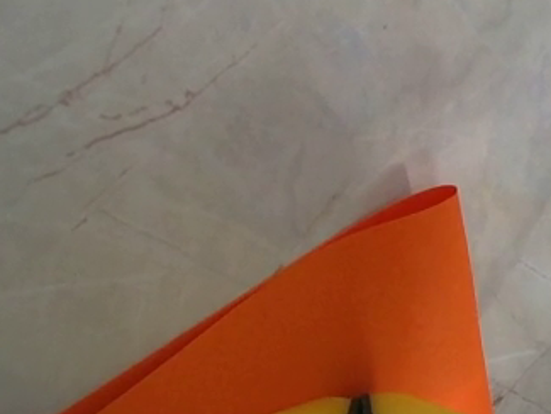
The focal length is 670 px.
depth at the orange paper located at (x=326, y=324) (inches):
3.2
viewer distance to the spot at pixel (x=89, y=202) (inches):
2.5
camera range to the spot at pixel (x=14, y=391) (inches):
2.6
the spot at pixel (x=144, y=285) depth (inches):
2.7
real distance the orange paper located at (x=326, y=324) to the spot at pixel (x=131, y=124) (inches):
1.4
